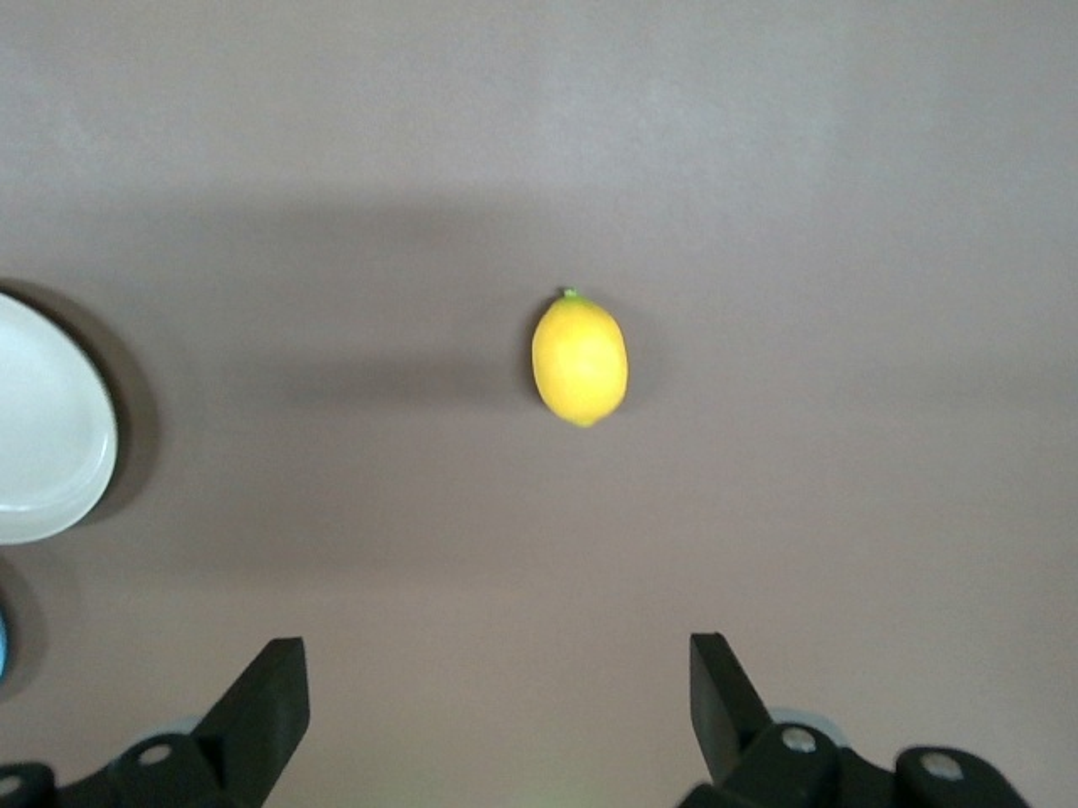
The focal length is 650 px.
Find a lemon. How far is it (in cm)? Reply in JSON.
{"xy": [578, 344], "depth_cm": 40.3}
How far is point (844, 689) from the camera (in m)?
0.56
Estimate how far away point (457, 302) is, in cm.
44.6
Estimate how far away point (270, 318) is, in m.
0.45
